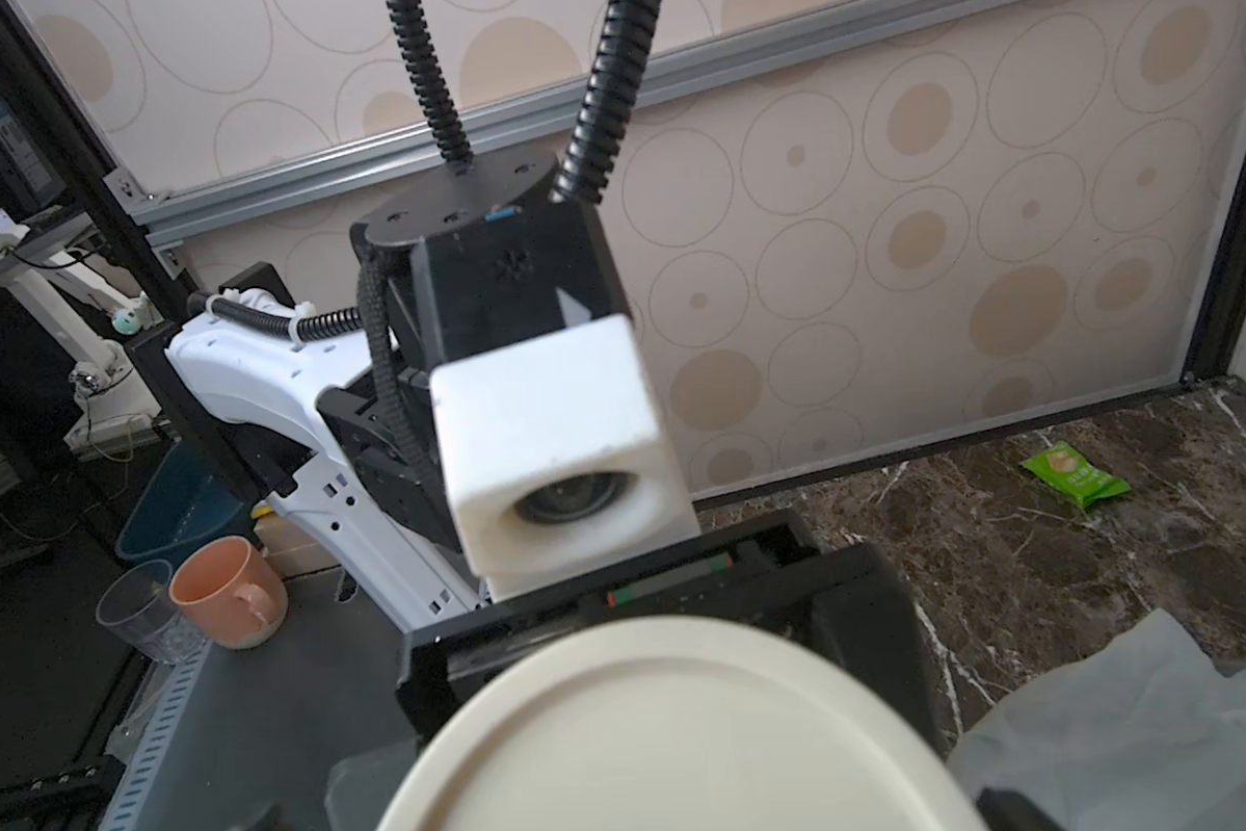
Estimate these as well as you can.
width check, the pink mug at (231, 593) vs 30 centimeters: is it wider no
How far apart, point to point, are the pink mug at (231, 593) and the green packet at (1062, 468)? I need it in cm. 86.8 centimeters
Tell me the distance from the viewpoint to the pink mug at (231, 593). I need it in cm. 73.8 centimeters
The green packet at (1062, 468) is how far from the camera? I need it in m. 0.703 meters
